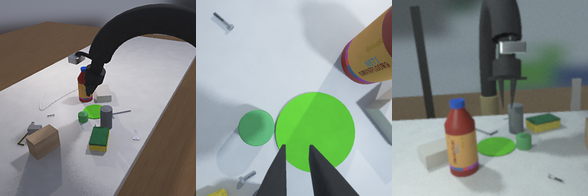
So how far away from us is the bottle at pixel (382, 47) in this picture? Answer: 153 mm
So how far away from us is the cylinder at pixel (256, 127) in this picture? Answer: 197 mm
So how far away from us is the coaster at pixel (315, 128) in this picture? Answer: 231 mm
